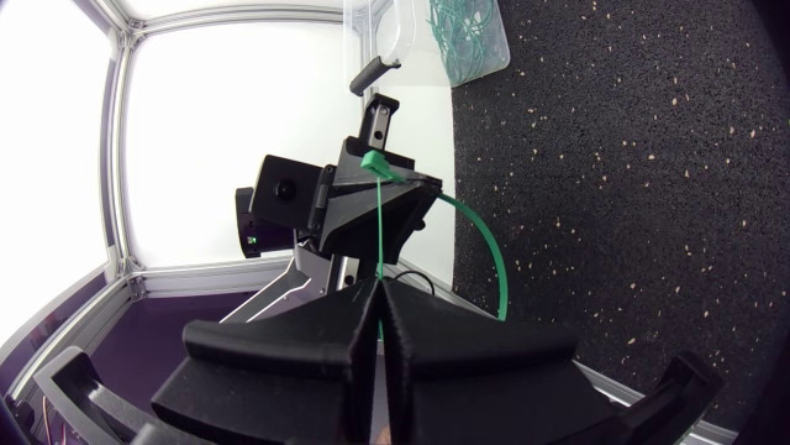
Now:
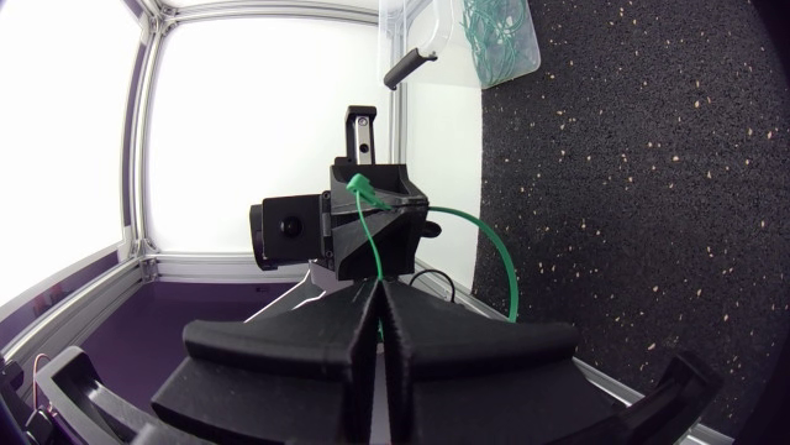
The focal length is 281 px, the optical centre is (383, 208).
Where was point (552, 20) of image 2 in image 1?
[521, 15]
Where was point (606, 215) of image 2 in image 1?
[581, 214]
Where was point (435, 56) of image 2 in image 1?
[398, 63]
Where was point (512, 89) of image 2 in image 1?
[482, 87]
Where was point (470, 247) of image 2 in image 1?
[449, 245]
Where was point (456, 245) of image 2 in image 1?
[436, 242]
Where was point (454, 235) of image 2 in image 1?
[435, 233]
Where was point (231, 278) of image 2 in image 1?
[217, 289]
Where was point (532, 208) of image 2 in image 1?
[506, 206]
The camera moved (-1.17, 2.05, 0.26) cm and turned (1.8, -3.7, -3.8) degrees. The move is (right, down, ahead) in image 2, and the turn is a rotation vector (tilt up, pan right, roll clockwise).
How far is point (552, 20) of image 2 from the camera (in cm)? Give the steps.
Same point in image 1: (521, 15)
Lens distortion: too large to triangulate
Depth ≈ 25.7 cm
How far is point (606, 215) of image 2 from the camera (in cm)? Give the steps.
Same point in image 1: (581, 214)
Lens distortion: too large to triangulate
Depth ≈ 22.8 cm
